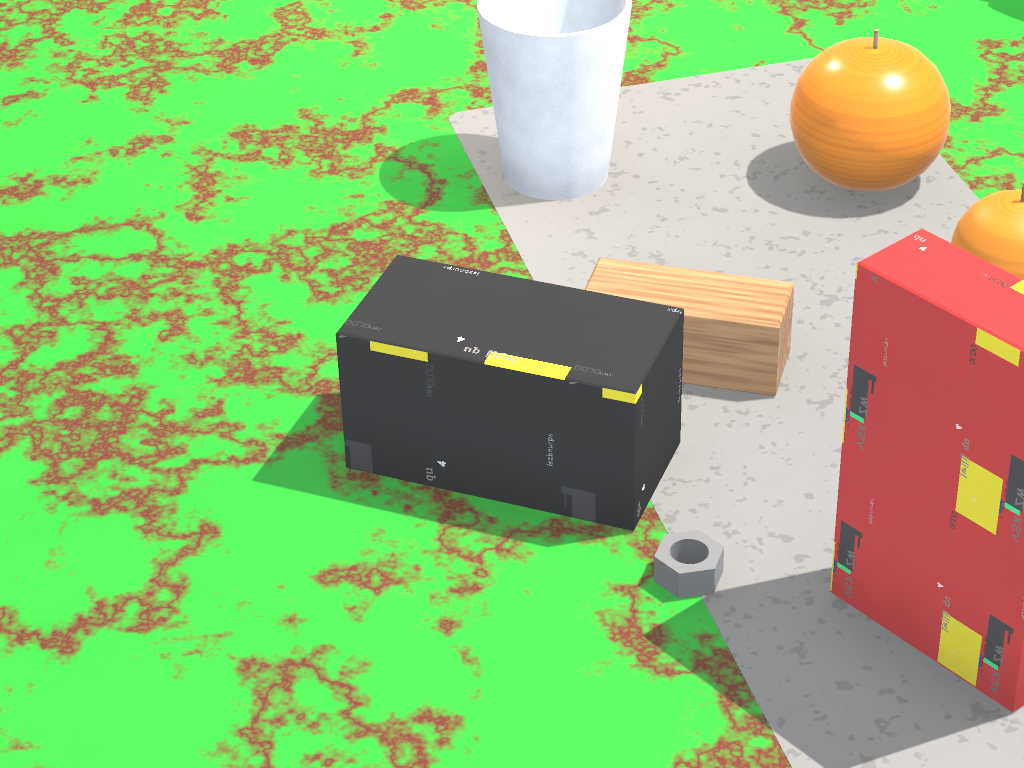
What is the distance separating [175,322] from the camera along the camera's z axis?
3.596ft

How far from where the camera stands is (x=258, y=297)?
3.651ft

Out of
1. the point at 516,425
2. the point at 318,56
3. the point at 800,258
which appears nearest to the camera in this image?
the point at 516,425

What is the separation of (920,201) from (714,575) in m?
0.335

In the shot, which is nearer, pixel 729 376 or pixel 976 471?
pixel 976 471

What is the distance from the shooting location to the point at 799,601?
0.919 m

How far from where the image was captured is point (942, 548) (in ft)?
2.809

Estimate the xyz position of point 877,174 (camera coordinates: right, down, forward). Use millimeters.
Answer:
(186, -107, 1149)

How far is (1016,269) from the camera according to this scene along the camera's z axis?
1048 mm

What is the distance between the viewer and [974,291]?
811 millimetres

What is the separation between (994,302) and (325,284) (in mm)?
413

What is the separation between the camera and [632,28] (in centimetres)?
134.3

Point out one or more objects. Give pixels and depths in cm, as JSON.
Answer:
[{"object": "box", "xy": [512, 389], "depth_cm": 93.7}, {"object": "cup", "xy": [555, 90], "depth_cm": 113.6}]

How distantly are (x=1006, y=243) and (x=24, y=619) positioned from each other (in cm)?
47.6

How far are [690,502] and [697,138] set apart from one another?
12.60 inches

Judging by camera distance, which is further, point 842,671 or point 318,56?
point 318,56

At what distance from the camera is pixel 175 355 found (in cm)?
107.3

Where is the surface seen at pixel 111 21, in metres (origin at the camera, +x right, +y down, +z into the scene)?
(-0.243, -0.220, 1.366)
